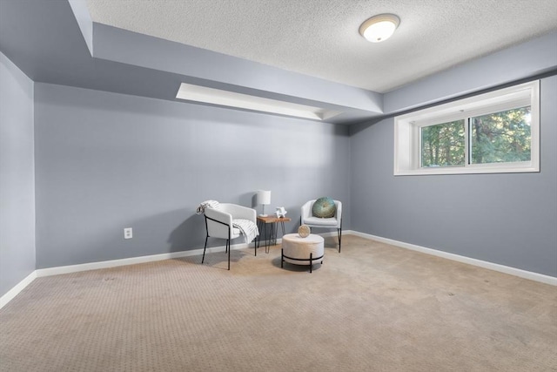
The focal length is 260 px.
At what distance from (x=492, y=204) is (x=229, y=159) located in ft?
11.5

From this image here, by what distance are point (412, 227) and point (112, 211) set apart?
424 centimetres

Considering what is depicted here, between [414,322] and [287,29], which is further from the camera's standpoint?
[287,29]

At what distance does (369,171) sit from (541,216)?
239 cm

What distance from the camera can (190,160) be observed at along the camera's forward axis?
3691mm

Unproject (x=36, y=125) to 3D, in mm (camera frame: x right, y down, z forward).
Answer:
(-2675, -665, 2861)

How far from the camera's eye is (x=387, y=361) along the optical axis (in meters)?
1.52

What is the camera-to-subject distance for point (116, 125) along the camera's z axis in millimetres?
3244

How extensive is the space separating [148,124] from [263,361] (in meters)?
3.12

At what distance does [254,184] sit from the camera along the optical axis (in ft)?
13.7

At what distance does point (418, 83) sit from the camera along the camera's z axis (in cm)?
367

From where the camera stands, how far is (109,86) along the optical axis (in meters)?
3.02

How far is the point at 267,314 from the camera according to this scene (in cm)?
205

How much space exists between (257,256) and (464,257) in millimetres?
2741

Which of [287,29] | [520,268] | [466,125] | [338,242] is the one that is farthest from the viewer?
[338,242]

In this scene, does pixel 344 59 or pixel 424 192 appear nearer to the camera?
pixel 344 59

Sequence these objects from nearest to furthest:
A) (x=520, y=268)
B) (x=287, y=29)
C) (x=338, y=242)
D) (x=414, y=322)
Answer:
(x=414, y=322) < (x=287, y=29) < (x=520, y=268) < (x=338, y=242)

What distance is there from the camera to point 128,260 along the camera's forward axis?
3.29 metres

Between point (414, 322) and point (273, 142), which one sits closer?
point (414, 322)

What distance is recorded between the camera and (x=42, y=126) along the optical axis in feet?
9.46

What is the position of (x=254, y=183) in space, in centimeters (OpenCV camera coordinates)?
(-39, -4, 418)

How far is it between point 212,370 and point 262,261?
1.98 metres

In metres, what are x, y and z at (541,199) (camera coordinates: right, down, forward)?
(2.77, 0.14, 2.72)
